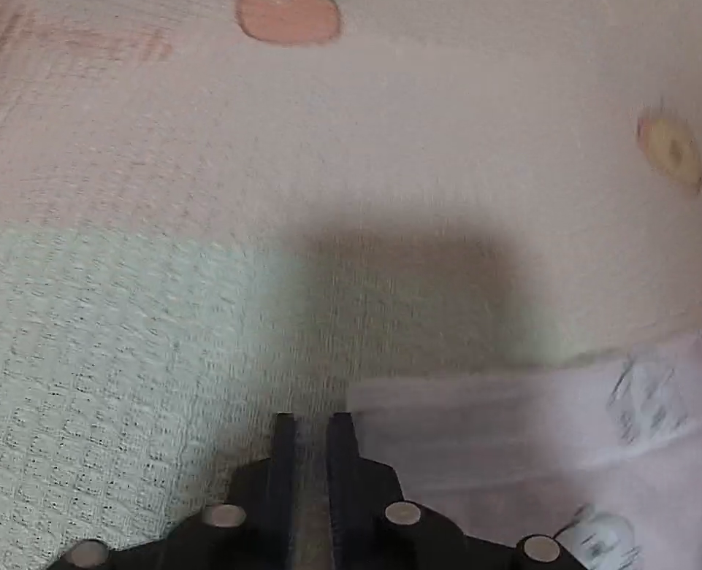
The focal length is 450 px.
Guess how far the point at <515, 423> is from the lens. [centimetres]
13.8 centimetres

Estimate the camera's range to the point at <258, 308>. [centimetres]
14.8 centimetres

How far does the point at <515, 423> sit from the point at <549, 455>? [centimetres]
1.7 centimetres

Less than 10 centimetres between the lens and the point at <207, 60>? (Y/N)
N

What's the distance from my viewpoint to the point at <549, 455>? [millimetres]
134 millimetres

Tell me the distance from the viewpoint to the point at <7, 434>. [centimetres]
10.7 centimetres

